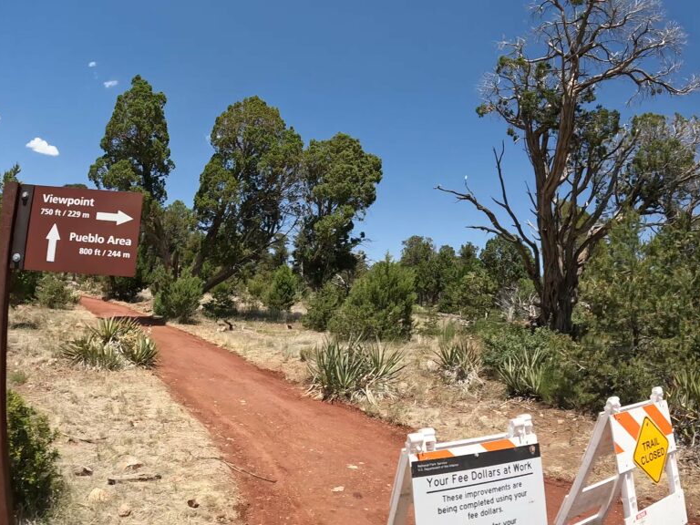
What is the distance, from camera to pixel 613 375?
27.9 ft

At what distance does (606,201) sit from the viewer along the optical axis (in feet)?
45.8

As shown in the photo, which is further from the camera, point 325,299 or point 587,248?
point 325,299

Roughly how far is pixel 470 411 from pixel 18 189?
741 cm

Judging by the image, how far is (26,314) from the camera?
1802 centimetres

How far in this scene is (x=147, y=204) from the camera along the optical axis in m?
21.5

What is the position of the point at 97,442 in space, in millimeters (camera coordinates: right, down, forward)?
(-2907, 2086, 6669)

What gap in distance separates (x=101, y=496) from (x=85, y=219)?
278 cm

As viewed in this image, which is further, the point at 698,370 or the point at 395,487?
the point at 698,370

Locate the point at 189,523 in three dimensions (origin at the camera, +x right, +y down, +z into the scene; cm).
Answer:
(-135, 220, 479)

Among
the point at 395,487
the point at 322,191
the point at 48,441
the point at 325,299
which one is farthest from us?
the point at 322,191

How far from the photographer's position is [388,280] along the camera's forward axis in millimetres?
17223

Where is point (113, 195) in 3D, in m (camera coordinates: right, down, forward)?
(-1.50, -0.43, 3.66)

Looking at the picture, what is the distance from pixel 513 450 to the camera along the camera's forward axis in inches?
136

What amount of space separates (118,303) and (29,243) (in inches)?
1092

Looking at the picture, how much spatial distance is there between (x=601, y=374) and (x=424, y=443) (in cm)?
660

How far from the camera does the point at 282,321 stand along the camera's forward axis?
2466cm

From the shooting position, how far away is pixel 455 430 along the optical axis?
319 inches

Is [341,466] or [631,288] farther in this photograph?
[631,288]

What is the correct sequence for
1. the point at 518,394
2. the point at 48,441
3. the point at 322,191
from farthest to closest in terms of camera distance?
1. the point at 322,191
2. the point at 518,394
3. the point at 48,441

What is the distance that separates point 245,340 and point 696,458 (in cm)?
1236

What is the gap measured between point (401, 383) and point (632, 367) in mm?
4118

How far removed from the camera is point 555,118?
14116 millimetres
